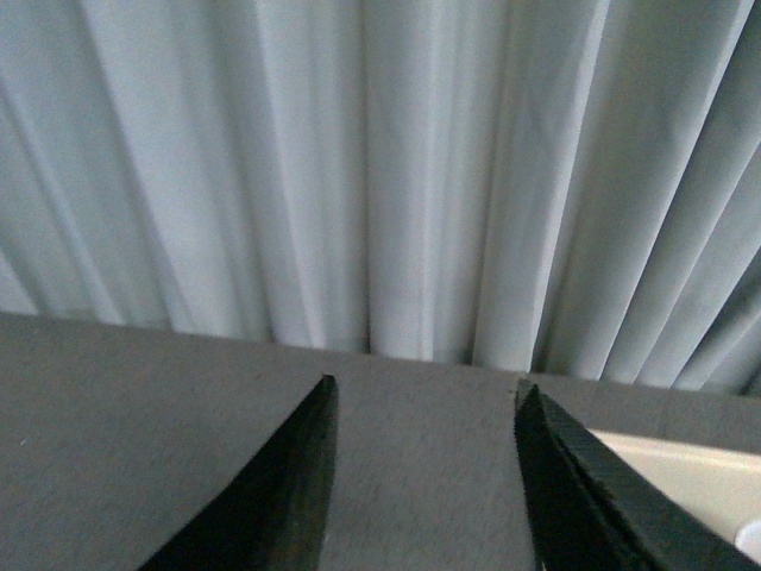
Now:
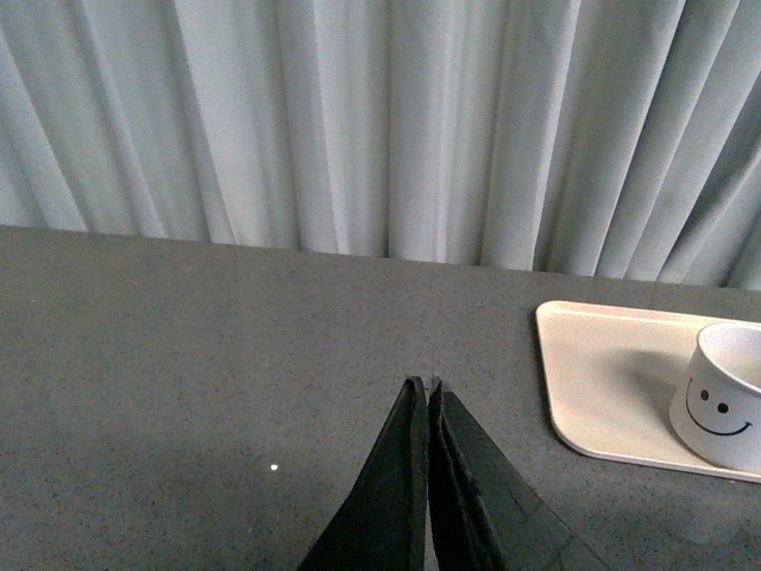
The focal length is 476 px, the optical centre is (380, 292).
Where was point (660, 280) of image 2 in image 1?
[676, 387]
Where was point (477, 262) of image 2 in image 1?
[468, 361]
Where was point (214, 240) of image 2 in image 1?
[176, 329]
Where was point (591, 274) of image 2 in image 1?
[596, 378]
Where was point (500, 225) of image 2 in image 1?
[493, 324]
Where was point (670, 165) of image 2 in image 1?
[691, 272]
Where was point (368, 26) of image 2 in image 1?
[339, 109]
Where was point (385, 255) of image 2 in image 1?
[365, 351]
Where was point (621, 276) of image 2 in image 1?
[631, 381]
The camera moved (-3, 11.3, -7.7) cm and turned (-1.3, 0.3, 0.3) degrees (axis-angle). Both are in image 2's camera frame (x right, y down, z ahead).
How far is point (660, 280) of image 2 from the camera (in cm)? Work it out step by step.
Match in image 1: (676, 387)
Lens distortion: small
With the camera's turn undone = (676, 387) rotated by (1.3, -0.3, -0.3) degrees = (672, 374)
Shift in y = 374 - 280 = 94 px
Pixels from centre = 374 - 292 = 82 px
Depth = (focal length * move down - pixels from centre * move ahead) / shift = (476 * 11.3 - 82 * (-7.7)) / 94 = (5378.8 - (-631.4)) / 94 = 6010.2 / 94 = 63.9 cm
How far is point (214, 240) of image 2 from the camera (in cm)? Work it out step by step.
Match in image 1: (176, 329)
Lens distortion: small
With the camera's turn undone = (176, 329) rotated by (1.3, -0.3, -0.3) degrees = (174, 319)
Shift in y = 319 - 240 = 79 px
Pixels from centre = 319 - 292 = 27 px
Depth = (focal length * move down - pixels from centre * move ahead) / shift = (476 * 11.3 - 27 * (-7.7)) / 79 = (5378.8 - (-207.9)) / 79 = 5586.7 / 79 = 70.7 cm
